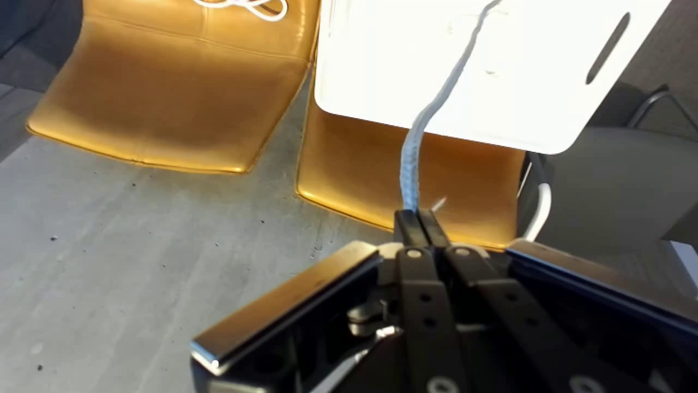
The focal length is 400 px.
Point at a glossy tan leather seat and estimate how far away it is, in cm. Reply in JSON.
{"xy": [175, 86], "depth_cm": 67.9}
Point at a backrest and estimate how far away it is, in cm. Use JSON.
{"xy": [229, 26], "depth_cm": 71.6}
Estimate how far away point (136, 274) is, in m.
0.609
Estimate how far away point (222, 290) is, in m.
0.612
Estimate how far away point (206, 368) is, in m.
0.080
